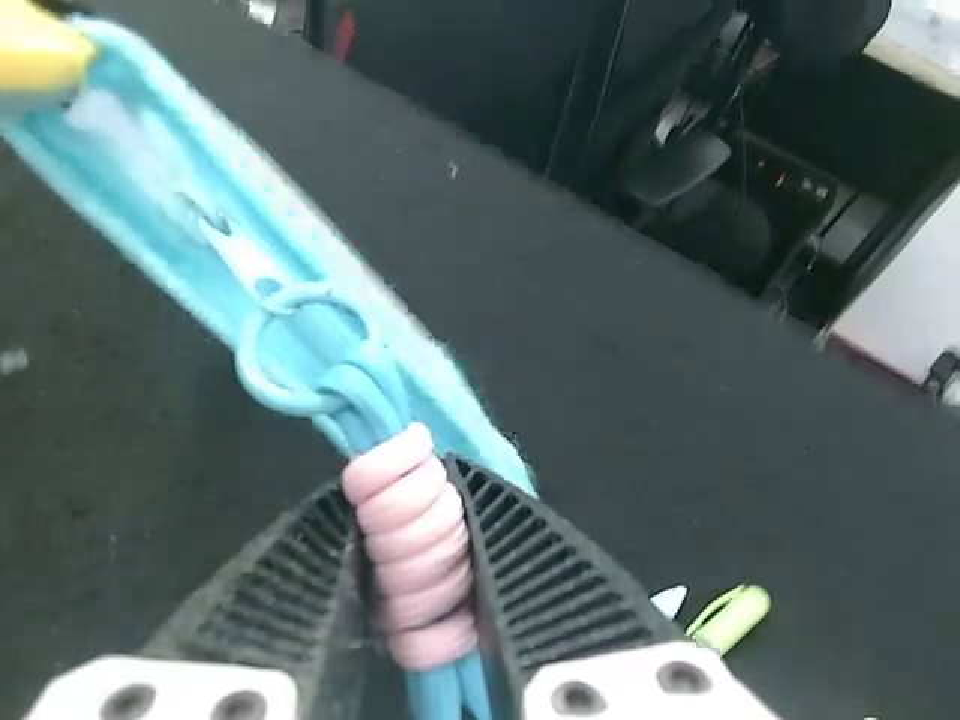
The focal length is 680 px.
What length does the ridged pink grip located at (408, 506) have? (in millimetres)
37 millimetres.

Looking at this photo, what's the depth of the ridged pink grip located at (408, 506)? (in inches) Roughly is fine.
4 inches.

